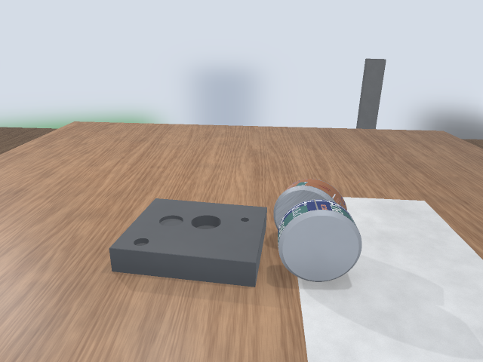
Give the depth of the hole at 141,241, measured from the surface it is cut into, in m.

0.006

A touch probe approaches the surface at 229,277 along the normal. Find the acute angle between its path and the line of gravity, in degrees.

90

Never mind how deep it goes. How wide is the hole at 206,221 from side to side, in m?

0.037

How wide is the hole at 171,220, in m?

0.030

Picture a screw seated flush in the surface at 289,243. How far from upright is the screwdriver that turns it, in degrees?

90

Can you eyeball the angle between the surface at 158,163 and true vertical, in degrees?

90

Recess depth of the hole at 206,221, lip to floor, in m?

0.015

